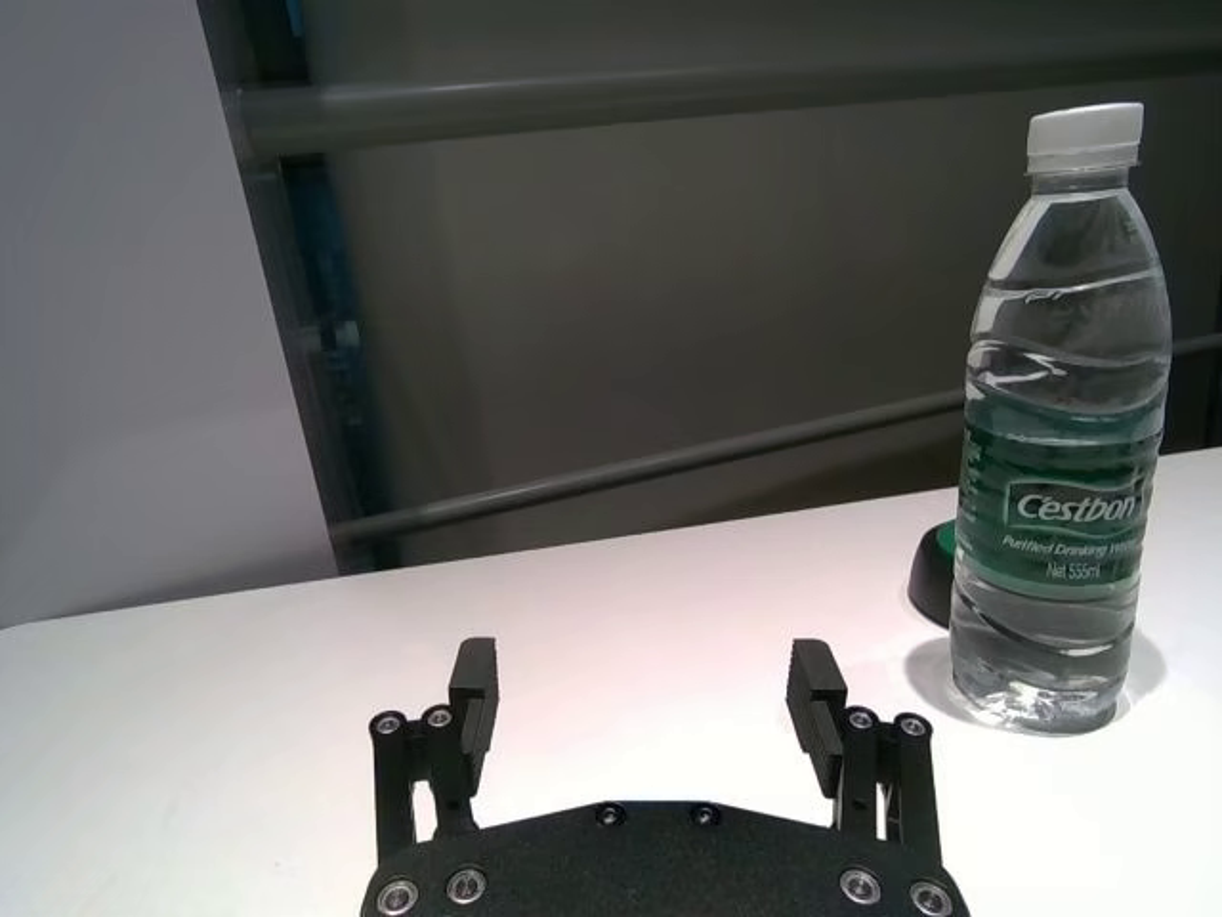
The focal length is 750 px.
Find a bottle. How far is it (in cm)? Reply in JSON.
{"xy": [1060, 430], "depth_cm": 25.5}
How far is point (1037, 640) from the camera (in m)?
0.281
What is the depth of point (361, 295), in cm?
81.6
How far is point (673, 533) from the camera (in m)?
0.503
